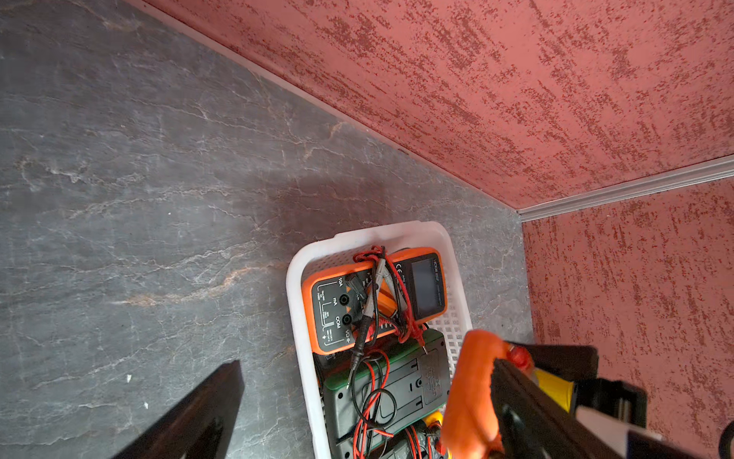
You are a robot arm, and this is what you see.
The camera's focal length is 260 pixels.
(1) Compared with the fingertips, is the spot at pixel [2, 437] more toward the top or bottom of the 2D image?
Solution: The spot at pixel [2, 437] is nearer the bottom of the 2D image than the fingertips.
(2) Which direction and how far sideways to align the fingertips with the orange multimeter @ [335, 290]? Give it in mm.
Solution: About 29 mm left.
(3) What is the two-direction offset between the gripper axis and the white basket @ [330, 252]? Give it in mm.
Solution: You'd move 36 mm left and 56 mm down.
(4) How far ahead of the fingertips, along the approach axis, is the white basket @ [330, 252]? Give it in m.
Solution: Around 0.168 m to go.
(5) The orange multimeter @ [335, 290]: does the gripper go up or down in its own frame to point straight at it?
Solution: The gripper should go down.
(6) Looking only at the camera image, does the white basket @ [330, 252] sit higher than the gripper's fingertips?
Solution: Yes.
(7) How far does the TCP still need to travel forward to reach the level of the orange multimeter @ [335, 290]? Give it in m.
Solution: 0.140 m.
